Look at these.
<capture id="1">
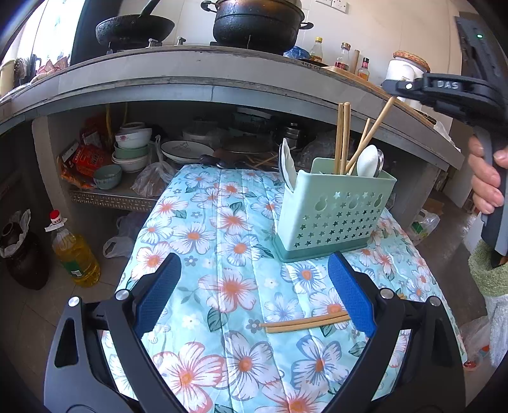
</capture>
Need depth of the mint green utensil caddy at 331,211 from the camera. around 9.7 inches
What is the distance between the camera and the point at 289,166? around 9.1 inches
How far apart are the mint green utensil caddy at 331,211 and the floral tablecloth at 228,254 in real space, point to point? around 5.9 inches
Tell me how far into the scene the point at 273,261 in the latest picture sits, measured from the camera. around 10.5 inches
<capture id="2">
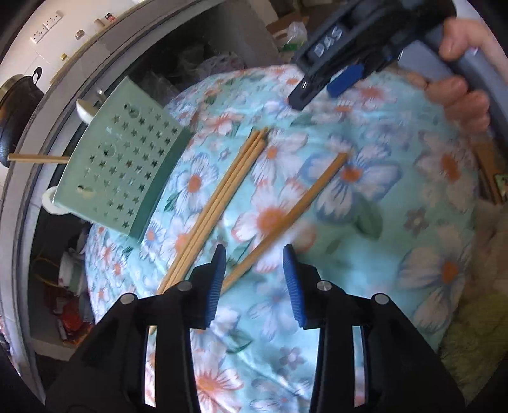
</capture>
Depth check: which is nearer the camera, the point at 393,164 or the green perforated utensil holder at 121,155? the point at 393,164
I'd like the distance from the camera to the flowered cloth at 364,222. around 4.3 inches
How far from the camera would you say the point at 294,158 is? around 6.2 inches
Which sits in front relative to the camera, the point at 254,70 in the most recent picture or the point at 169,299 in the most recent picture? the point at 169,299 in the most recent picture
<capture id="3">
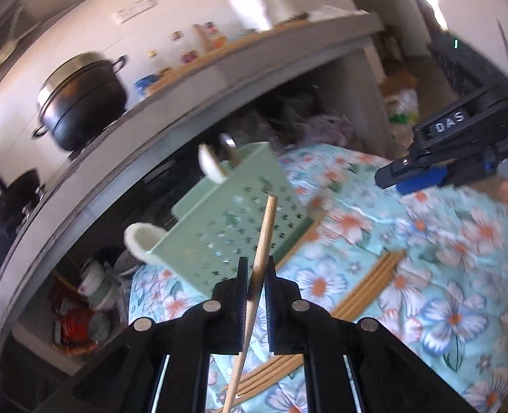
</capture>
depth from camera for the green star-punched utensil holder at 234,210 around 10.1 inches
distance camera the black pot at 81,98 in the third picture around 15.1 inches
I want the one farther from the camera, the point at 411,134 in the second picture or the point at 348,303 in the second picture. the point at 411,134 in the second picture
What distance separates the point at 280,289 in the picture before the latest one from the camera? around 4.5 inches
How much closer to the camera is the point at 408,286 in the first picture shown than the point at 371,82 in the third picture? 13.3 inches
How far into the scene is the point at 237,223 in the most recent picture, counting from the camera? around 10.3 inches
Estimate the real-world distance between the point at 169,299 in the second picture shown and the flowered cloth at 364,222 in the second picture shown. around 4.6 inches
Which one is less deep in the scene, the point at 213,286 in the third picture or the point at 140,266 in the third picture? the point at 213,286 in the third picture
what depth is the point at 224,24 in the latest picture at around 29.7 inches
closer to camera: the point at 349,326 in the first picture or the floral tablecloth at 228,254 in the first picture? the point at 349,326 in the first picture
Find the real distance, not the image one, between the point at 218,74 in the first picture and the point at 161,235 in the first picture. around 11.4 inches
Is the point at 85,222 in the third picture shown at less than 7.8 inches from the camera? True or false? false
